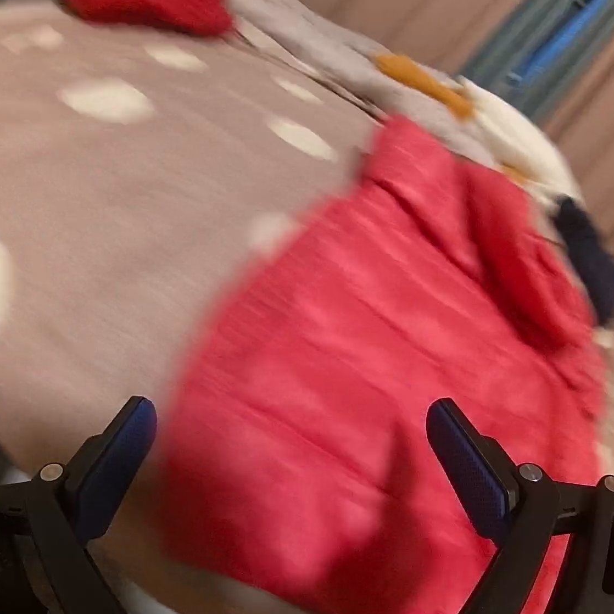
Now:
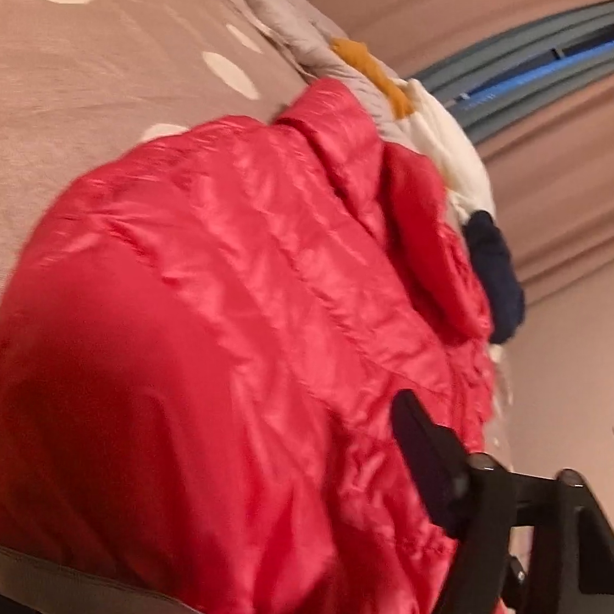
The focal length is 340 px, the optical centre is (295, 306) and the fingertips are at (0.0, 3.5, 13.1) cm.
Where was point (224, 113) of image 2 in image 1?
[312, 187]
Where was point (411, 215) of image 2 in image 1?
[499, 249]
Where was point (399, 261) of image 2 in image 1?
[496, 292]
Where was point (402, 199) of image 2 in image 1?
[489, 235]
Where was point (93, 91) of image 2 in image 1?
[194, 208]
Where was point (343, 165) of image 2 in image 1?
[431, 213]
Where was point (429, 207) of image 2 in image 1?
[512, 238]
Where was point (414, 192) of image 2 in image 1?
[498, 224]
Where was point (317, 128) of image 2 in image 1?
[399, 182]
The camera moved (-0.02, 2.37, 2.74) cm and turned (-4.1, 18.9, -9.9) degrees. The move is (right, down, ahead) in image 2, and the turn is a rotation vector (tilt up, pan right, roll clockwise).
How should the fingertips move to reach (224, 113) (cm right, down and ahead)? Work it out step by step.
Match in image 1: (312, 187)
Lens distortion: too large to triangulate
Depth by eye ≈ 20.9 cm
Right of the camera ≈ -5.0 cm
Down from the camera ≈ -13.6 cm
From the fingertips = (right, down, depth) − fingertips = (-5.0, -13.6, 20.9) − (0.0, 3.5, 13.1) = (-5.0, -17.1, 7.8) cm
Would the fingertips close on that exact spot? no
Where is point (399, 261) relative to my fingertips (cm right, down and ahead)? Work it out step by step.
Match in image 1: (496, 292)
Lens distortion: too large to triangulate
Depth by eye ≈ 26.5 cm
Right of the camera ≈ 8.4 cm
Down from the camera ≈ -3.6 cm
From the fingertips = (right, down, depth) − fingertips = (8.4, -3.6, 26.5) − (0.0, 3.5, 13.1) = (8.4, -7.1, 13.4) cm
Would the fingertips close on that exact spot? no
